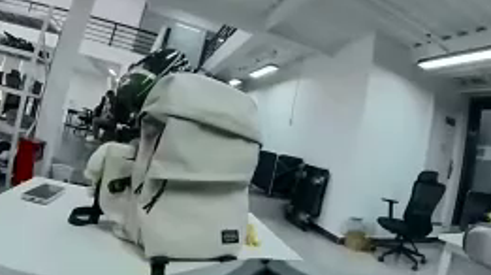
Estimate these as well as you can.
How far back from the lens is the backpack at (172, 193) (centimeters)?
57.1 cm
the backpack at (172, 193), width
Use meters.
0.344 m
